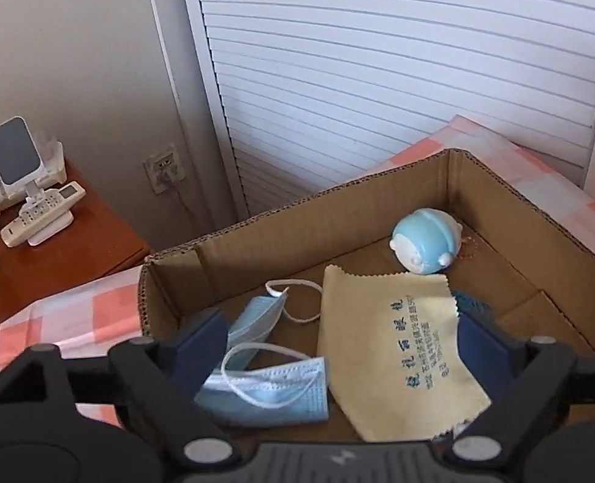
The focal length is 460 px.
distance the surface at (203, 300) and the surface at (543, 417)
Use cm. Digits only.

28.3

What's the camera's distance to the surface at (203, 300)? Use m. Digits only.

0.328

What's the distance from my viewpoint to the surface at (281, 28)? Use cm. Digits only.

65.1

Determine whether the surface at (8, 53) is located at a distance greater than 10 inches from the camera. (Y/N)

Y

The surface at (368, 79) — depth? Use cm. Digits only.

58.5

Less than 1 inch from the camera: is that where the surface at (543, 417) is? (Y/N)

N

